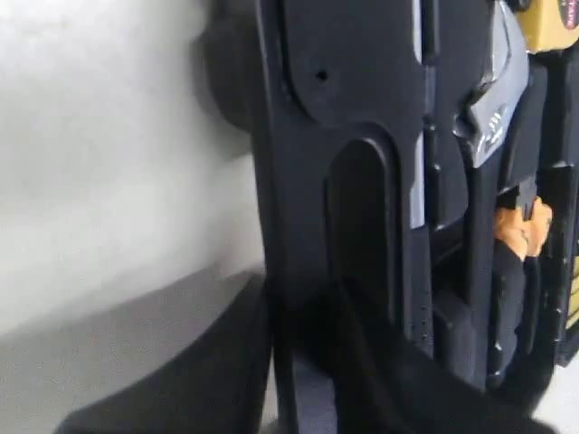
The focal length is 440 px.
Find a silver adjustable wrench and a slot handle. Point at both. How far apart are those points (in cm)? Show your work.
Silver adjustable wrench: at (493, 118), depth: about 15.7 cm
Slot handle: at (362, 227), depth: about 12.5 cm
Offset in the image plane: about 6.2 cm
Depth offset = 15.7 - 12.5 = 3.2 cm
Straight-line distance = sqrt(offset in the image plane^2 + depth offset^2) = sqrt(6.2^2 + 3.2^2) = 7.0 cm
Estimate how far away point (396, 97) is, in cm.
11.7
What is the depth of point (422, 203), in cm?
13.7
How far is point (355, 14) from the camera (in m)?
0.103
